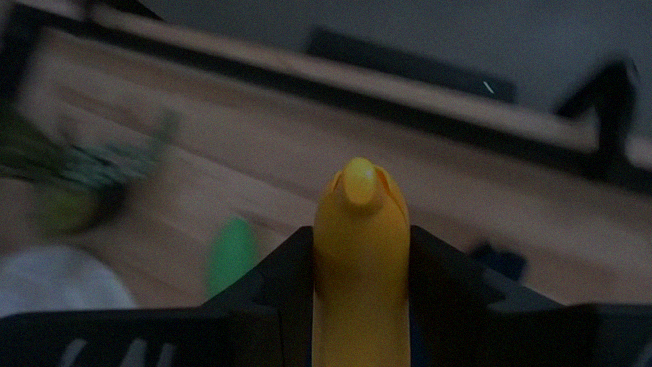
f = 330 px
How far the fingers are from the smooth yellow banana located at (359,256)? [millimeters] 22
